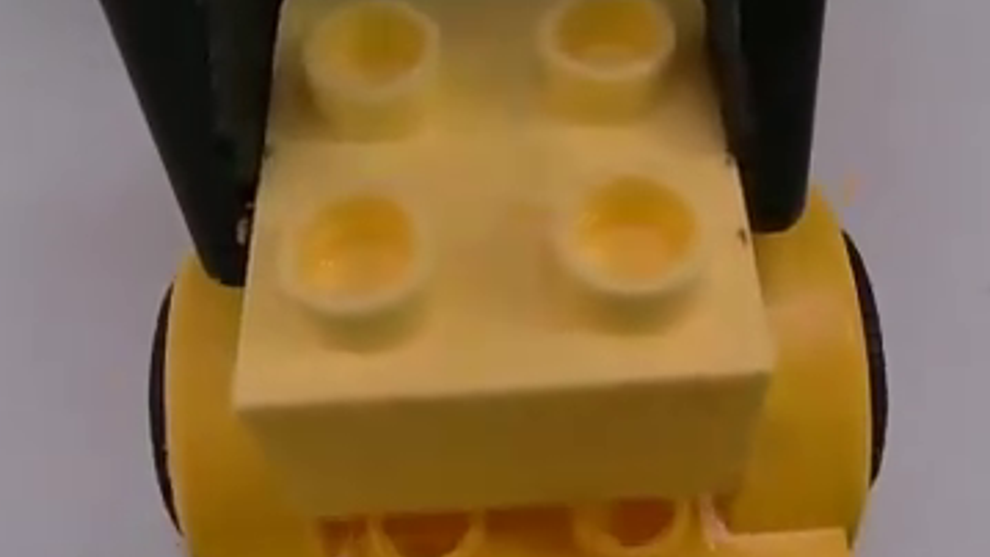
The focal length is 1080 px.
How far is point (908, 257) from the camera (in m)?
0.125
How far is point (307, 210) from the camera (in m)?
0.069
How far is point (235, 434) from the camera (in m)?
0.079
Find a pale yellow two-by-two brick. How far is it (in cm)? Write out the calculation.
Pixel: (503, 169)
Edge pixels: (252, 253), (748, 227)
Size in pixels = sqrt((748 - 252)**2 + (253 - 227)**2) = 497 px
Actual size ~ 3.2 cm
Depth = focal length * actual size / size in pixels = 1080 * 3.2 / 497 = 7.0 cm
